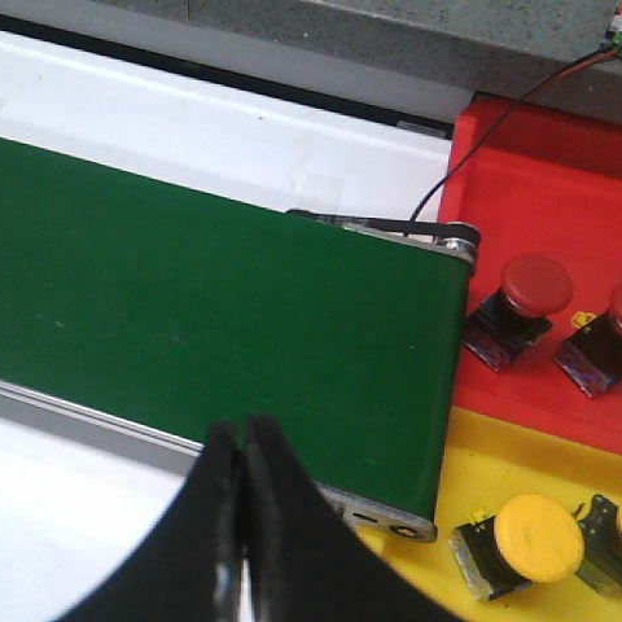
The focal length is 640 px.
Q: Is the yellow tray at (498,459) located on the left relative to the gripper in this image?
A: No.
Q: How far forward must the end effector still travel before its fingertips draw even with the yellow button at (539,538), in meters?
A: Roughly 0.128 m.
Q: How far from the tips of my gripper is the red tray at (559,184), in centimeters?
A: Roughly 44.8 cm.
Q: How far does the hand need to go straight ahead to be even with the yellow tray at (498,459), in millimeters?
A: Roughly 218 mm.
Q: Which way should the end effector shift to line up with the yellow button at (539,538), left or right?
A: Right.
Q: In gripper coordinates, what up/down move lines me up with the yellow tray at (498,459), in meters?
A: Down 0.148 m.
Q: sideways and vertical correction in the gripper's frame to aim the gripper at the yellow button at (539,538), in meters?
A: Right 0.128 m, down 0.126 m.
